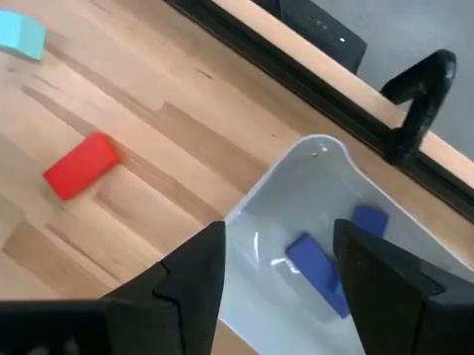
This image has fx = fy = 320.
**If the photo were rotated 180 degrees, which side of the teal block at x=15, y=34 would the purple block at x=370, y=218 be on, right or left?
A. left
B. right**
A.

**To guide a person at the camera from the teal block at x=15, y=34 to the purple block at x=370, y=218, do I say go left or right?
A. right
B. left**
A.

